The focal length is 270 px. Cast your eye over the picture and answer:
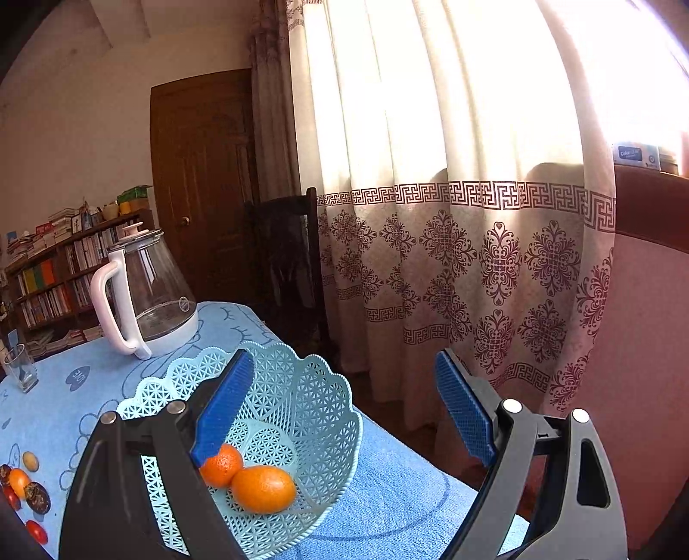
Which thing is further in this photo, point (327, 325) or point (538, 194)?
point (327, 325)

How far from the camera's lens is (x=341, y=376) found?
7.56 inches

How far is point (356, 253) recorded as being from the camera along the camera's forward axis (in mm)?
1090

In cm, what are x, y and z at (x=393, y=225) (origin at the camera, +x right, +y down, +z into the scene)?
(16.2, -17.8, 80.7)

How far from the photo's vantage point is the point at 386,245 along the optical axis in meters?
0.821

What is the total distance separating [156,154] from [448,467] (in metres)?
2.391

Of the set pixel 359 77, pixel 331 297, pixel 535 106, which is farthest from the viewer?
pixel 331 297

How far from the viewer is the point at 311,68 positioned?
850 millimetres

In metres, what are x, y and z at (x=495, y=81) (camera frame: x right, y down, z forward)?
(0.279, -0.364, 0.314)

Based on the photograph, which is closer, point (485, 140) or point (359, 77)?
point (485, 140)

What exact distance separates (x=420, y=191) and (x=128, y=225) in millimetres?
1798

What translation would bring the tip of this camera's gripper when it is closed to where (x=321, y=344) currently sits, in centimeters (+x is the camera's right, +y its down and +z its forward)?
(-10.1, 26.8, 114.3)

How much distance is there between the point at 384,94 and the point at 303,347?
1095 mm

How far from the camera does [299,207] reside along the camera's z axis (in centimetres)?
110.8

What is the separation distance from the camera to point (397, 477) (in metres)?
0.150

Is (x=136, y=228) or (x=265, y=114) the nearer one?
(x=136, y=228)

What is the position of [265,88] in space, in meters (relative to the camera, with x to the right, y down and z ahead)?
(-0.489, -1.237, 1.313)

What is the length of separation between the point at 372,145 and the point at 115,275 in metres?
0.733

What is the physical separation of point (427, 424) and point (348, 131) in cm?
104.1

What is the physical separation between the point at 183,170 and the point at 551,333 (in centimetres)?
216.3

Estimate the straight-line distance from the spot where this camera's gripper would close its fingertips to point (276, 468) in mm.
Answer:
100

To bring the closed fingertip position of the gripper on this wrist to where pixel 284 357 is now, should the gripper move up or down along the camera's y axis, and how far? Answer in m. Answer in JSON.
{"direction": "down", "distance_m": 0.035}

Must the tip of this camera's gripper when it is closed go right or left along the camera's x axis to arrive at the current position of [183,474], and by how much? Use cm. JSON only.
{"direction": "left", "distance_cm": 3.9}

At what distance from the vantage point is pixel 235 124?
5.393ft

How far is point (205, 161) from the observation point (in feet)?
5.324

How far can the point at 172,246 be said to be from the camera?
1.648 m

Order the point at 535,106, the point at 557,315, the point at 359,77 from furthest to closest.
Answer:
1. the point at 359,77
2. the point at 557,315
3. the point at 535,106
